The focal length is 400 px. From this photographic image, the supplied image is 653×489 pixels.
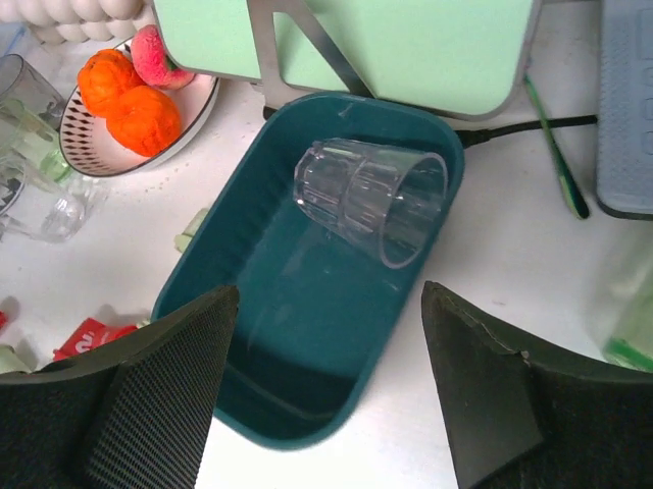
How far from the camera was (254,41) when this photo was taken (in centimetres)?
30.7

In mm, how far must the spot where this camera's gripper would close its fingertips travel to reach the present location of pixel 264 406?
163

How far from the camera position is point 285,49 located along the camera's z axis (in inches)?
12.36

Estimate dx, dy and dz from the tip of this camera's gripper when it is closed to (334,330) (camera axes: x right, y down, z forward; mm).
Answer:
(9, 44, 151)

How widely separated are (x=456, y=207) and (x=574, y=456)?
0.269 meters

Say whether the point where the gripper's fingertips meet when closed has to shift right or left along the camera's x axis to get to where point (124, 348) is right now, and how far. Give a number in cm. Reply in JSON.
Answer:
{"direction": "left", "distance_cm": 3.8}

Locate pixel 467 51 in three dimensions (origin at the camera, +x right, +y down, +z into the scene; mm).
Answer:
(88, -124, 252)

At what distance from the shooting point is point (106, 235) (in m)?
0.414

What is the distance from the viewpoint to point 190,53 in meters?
0.389

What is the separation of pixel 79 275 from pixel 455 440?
41.3cm

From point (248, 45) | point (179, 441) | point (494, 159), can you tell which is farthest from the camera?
point (248, 45)

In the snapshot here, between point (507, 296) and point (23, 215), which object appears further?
point (23, 215)

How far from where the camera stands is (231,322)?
145 mm

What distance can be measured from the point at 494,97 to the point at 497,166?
6.9 centimetres

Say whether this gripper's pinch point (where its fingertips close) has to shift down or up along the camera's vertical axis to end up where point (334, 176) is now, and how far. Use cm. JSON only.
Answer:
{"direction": "up", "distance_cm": 6.7}

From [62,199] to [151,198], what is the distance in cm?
10.7

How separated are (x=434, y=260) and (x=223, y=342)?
20.6 centimetres

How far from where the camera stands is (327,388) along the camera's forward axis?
285 mm

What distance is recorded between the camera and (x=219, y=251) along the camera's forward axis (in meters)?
0.305

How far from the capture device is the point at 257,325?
320mm

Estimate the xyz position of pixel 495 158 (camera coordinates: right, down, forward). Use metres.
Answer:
(0.133, -0.071, 0.321)

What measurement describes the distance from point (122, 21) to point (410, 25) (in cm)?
40.5

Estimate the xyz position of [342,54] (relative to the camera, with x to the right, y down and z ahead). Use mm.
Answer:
(9, -136, 280)

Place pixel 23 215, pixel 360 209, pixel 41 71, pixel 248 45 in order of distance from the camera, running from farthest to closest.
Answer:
pixel 41 71, pixel 23 215, pixel 248 45, pixel 360 209

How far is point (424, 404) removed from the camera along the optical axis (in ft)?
0.875

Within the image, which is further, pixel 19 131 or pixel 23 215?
pixel 23 215

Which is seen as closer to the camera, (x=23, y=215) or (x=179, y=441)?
(x=179, y=441)
